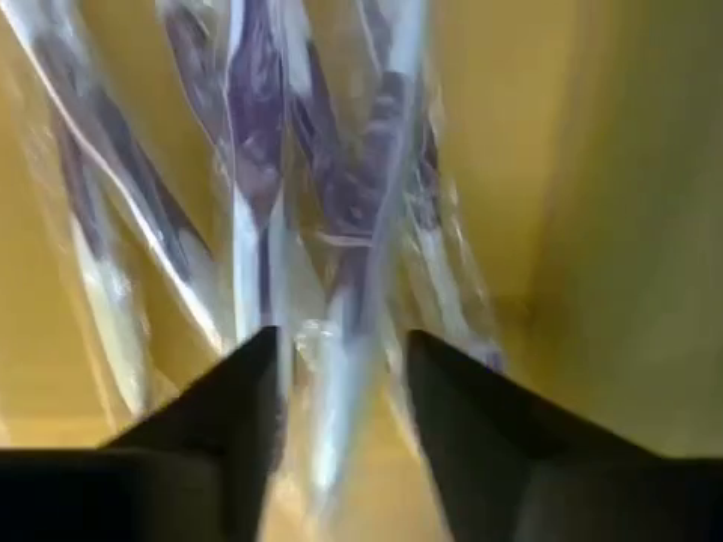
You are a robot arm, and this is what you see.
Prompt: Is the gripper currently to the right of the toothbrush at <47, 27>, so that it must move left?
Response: Yes

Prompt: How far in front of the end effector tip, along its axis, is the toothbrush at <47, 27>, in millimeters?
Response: Approximately 37 mm

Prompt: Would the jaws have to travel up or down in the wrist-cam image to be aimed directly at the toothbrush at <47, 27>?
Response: Up

